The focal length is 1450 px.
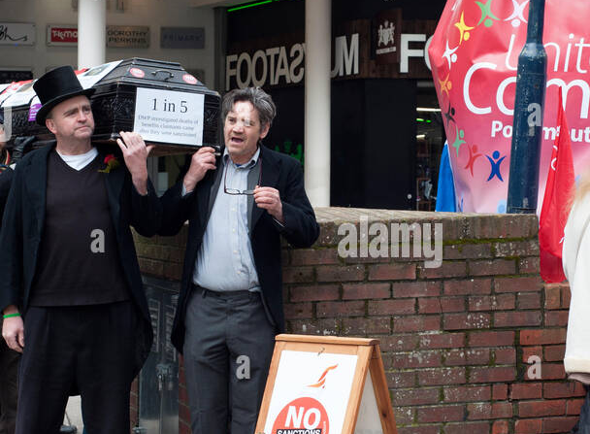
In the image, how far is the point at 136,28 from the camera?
22100 millimetres

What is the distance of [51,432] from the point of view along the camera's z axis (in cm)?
646

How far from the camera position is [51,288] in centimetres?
636

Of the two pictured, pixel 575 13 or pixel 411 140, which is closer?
pixel 575 13

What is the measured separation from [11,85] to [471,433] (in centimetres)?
348

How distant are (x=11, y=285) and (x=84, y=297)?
1.17 feet

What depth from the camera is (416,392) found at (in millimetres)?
6947

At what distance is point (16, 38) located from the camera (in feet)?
70.3

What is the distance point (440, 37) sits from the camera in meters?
8.66

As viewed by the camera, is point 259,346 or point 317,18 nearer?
point 259,346

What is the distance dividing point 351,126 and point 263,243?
1372 cm

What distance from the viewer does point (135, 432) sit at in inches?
329

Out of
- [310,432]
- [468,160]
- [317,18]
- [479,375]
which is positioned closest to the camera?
[310,432]

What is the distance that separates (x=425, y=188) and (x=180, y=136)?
1403 cm

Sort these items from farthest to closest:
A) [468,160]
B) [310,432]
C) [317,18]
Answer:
1. [317,18]
2. [468,160]
3. [310,432]

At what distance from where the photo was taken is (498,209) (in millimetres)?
8476

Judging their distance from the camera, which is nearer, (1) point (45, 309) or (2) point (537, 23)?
(1) point (45, 309)

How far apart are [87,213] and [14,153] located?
135 centimetres

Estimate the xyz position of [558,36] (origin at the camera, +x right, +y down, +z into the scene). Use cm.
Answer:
(151, -103, 826)

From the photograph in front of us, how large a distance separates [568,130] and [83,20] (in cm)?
1199

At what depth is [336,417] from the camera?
232 inches

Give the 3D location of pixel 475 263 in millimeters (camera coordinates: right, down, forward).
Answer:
(878, 227, 7033)

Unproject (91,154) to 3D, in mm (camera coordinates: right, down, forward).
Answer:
(-903, -274, 6544)
